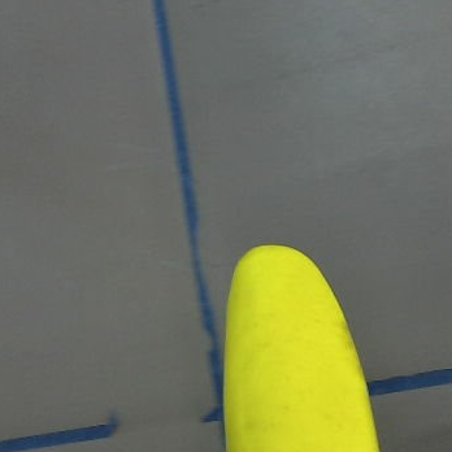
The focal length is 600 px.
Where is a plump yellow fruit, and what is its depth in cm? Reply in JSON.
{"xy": [301, 446], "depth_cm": 12.8}
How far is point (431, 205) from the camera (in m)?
0.426
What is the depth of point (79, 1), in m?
0.520
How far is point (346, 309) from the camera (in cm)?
42.9
